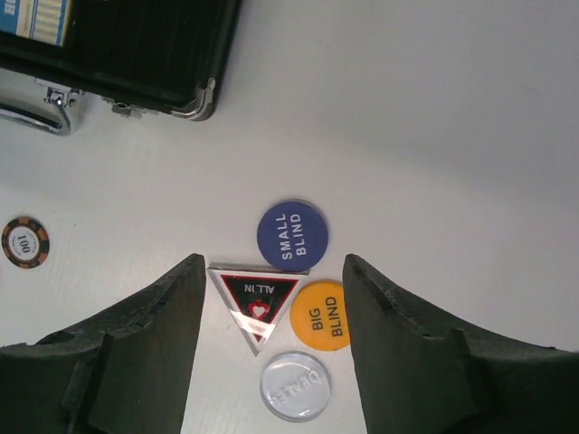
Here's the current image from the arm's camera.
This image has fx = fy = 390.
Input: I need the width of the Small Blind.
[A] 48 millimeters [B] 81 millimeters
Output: A
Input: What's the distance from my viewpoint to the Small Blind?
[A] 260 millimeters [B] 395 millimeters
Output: A
